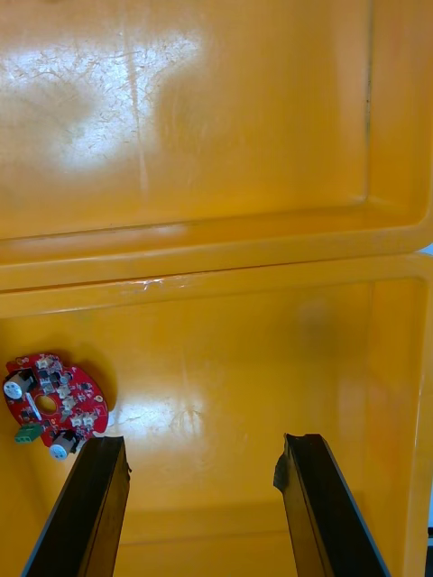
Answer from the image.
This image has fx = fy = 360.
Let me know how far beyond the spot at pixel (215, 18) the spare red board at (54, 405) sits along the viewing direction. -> Around 0.073 m deeper.
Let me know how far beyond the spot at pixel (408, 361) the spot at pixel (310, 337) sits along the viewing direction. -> Around 0.052 m deeper.
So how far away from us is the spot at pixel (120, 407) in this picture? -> Close to 0.297 m.
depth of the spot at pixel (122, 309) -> That's 0.271 m.
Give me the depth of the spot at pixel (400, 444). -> Looks like 0.246 m.
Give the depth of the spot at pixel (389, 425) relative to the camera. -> The depth is 0.261 m.
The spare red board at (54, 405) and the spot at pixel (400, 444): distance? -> I get 0.264 m.
